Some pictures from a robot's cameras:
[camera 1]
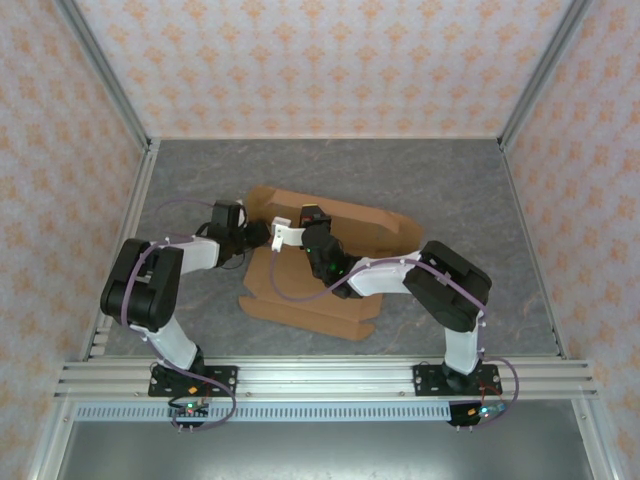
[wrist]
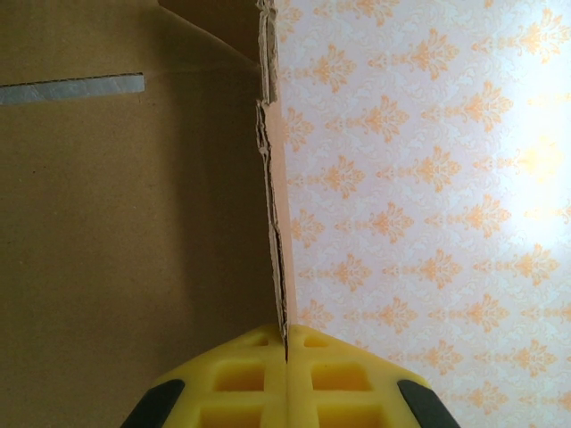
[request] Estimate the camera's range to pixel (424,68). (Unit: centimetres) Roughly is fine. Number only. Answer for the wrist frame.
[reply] 44
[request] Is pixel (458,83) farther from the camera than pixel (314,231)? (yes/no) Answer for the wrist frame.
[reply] no
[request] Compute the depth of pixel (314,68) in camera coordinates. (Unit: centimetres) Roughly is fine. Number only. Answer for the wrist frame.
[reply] 46
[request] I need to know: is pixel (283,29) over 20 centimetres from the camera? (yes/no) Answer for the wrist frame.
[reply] yes
